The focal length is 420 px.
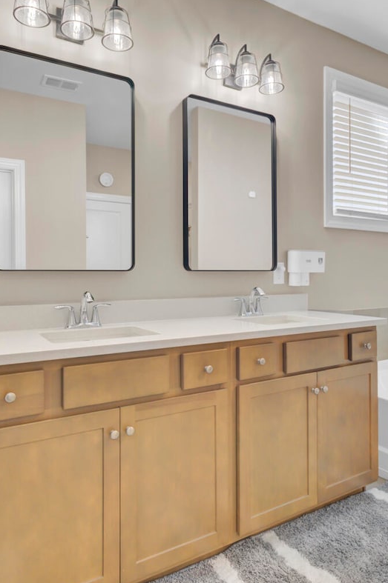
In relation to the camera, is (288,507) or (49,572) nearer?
(49,572)

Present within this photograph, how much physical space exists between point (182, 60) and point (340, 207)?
4.49 ft

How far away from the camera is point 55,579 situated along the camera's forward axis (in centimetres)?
129

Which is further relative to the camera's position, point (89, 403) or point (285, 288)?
point (285, 288)

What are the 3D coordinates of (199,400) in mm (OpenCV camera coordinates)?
(18, 399, 1547)

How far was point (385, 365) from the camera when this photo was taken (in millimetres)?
3004

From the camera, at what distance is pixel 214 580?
59.6 inches

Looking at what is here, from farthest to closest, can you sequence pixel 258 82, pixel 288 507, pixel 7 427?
pixel 258 82 → pixel 288 507 → pixel 7 427

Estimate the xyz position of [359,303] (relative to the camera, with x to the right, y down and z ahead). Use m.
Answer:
(1.13, 0.08, 2.90)

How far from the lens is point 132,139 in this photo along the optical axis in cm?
196

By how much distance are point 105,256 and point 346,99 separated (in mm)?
2028

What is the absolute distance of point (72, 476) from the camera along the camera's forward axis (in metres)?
1.30

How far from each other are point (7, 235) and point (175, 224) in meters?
0.80

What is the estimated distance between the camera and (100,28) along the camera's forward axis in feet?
6.27

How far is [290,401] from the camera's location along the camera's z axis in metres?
1.79

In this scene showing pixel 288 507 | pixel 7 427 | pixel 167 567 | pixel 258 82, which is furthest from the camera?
pixel 258 82

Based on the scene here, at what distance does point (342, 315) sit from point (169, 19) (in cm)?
179

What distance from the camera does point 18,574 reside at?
48.2 inches

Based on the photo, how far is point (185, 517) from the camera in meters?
1.52

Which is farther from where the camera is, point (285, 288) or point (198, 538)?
point (285, 288)

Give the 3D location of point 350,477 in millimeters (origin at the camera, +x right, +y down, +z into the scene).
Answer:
(734, 873, 2003)

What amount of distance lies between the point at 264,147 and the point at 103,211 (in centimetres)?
106

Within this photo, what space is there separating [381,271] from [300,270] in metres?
0.90
